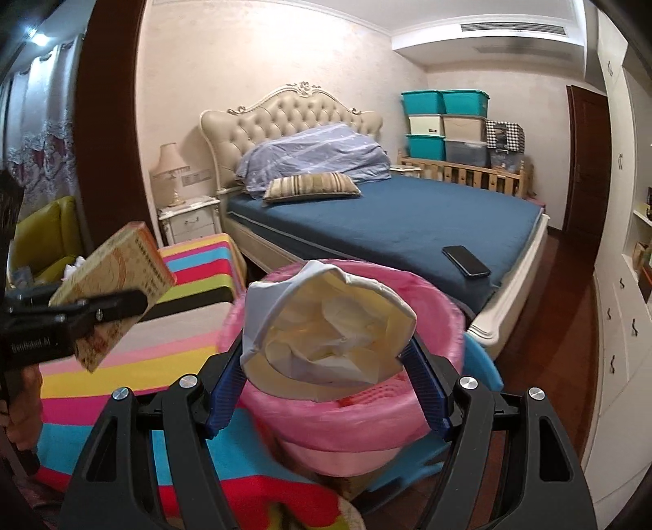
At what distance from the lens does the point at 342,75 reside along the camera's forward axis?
2.249 m

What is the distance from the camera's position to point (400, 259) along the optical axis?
0.705 meters

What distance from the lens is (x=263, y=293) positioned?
0.297ft

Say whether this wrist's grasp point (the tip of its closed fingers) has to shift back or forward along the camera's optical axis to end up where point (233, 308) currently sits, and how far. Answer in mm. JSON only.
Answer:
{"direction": "forward", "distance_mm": 129}

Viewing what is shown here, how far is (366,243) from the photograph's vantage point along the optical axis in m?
0.816

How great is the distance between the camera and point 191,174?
175.4cm

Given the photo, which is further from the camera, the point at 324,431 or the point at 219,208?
the point at 219,208

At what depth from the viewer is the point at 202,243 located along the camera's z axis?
1.749 feet

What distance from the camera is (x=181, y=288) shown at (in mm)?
358

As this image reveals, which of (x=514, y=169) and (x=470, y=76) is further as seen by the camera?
(x=470, y=76)

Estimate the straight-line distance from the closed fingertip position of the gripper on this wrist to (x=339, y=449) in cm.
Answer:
7.8

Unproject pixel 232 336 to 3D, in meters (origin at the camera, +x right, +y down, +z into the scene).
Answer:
(-0.093, 0.064, 0.224)

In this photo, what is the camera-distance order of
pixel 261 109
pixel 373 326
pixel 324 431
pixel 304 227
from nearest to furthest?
pixel 373 326, pixel 324 431, pixel 304 227, pixel 261 109

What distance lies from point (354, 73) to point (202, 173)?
6.958 feet

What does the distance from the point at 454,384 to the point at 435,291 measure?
0.651 feet

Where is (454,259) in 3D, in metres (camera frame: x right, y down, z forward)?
(0.345, -0.029, 0.631)

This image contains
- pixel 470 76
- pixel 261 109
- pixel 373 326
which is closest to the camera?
pixel 373 326

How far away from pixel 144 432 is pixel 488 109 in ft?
13.830

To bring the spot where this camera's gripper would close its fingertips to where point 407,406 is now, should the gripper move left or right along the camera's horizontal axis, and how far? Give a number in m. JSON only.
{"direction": "right", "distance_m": 0.052}

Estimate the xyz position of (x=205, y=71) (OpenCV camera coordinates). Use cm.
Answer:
(-106.9, -171.9, 146.7)

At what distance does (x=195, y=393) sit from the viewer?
0.224ft

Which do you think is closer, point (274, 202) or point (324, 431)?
point (324, 431)

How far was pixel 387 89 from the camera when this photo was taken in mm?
2688

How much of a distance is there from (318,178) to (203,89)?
56.53 inches

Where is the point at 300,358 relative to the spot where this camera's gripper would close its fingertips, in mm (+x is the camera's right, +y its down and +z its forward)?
(-11, -5, -43)

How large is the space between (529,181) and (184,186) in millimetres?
3920

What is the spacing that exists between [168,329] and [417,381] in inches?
11.76
